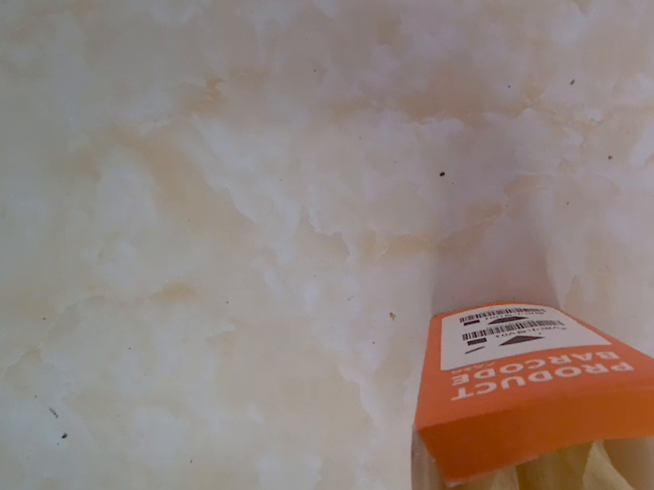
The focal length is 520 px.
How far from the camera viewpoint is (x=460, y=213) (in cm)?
20.2

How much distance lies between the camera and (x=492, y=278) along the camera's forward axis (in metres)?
0.20

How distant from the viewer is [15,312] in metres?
0.26

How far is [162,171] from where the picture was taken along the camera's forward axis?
23.7 cm

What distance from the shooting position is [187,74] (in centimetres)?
23.4

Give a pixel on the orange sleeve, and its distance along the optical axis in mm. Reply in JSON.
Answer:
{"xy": [548, 392], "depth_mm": 90}

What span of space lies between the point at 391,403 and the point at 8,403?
156 mm

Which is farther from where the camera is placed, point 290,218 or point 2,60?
point 2,60

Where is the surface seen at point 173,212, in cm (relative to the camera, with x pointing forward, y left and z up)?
(23.6, 5.6, 1.2)

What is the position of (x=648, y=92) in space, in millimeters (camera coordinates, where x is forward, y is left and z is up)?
(180, -124, 57)

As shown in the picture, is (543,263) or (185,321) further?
(185,321)

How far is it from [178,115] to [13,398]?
12.7 cm

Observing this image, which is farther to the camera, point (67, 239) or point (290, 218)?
point (67, 239)

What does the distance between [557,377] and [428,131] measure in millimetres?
128

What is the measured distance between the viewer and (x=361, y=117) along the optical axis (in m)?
0.21

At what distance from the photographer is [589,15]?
187 mm

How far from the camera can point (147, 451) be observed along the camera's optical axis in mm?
241

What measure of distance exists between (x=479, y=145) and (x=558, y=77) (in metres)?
0.04
